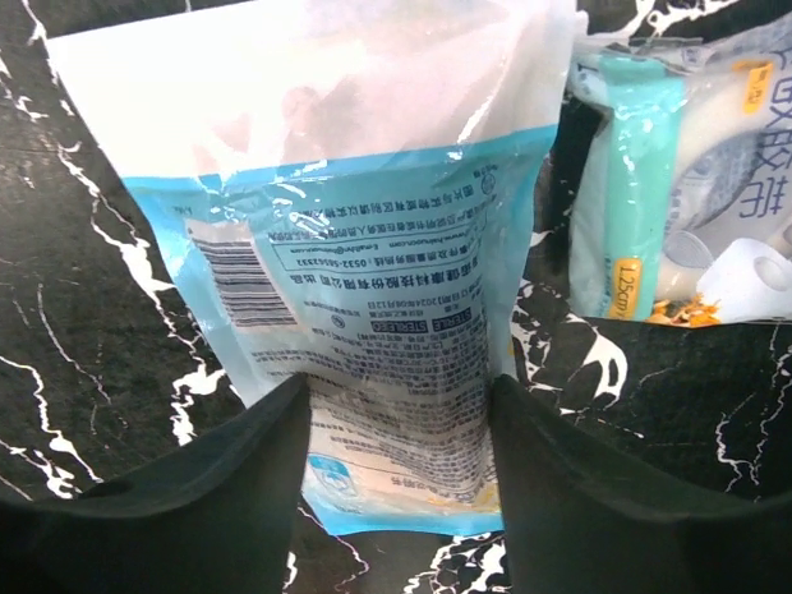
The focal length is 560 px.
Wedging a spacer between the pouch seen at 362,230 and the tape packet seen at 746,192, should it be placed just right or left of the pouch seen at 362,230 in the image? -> right
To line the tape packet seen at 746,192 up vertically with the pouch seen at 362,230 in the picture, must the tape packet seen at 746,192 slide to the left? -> yes
